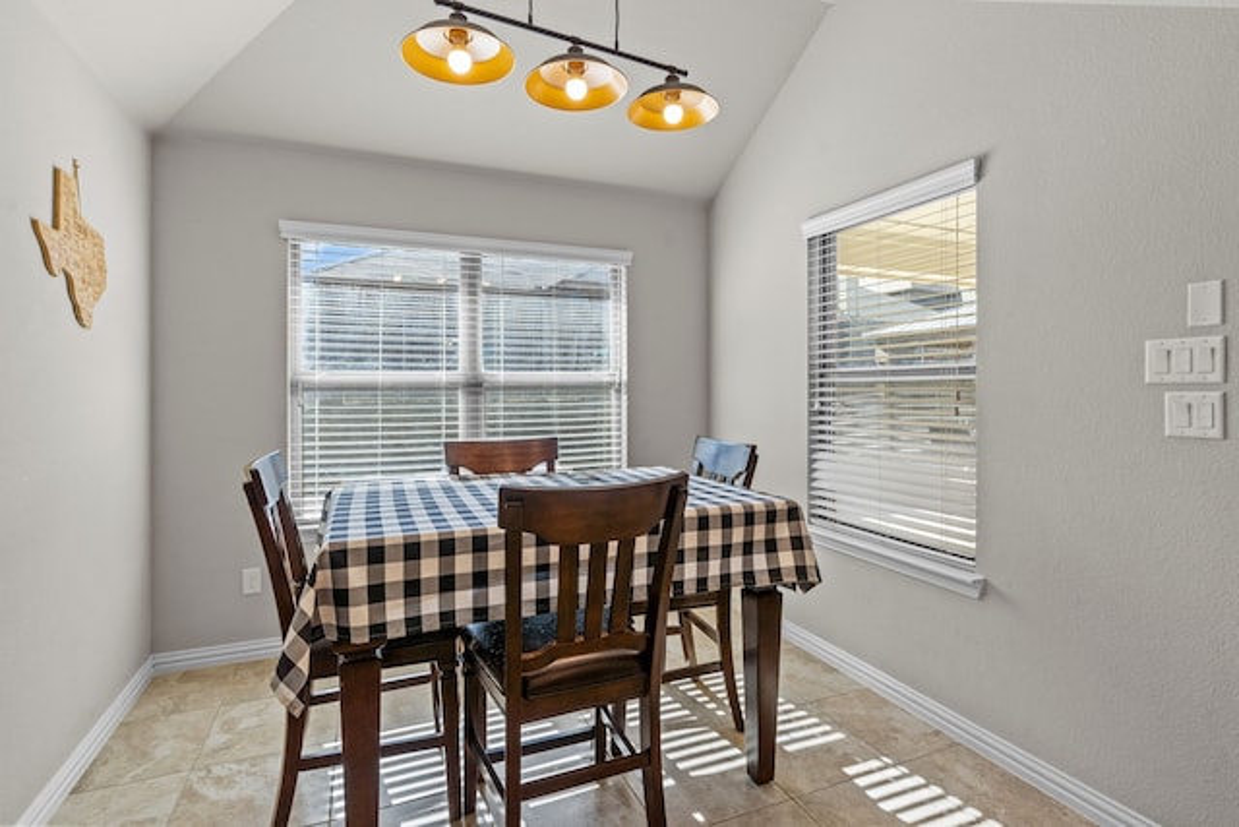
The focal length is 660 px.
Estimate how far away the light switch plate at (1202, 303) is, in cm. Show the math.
Edge pixels: (1204, 281), (1204, 326)
True size ≈ 11.3 cm
Apparent size = 326 - 281 = 45 px
Distance from the camera = focal length * true size / apparent size = 660 * 11.3 / 45 = 165.7 cm
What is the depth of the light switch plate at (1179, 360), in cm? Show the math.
Edge pixels: (1143, 361), (1225, 359)
True size ≈ 20.7 cm
Apparent size = sqrt((1225 - 1143)^2 + (361 - 359)^2) = 82 px
Distance from the camera = focal length * true size / apparent size = 660 * 20.7 / 82 = 166.6 cm
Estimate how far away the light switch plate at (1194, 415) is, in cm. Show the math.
Edge pixels: (1163, 415), (1225, 415)
True size ≈ 15.4 cm
Apparent size = 1225 - 1163 = 62 px
Distance from the camera = focal length * true size / apparent size = 660 * 15.4 / 62 = 163.9 cm
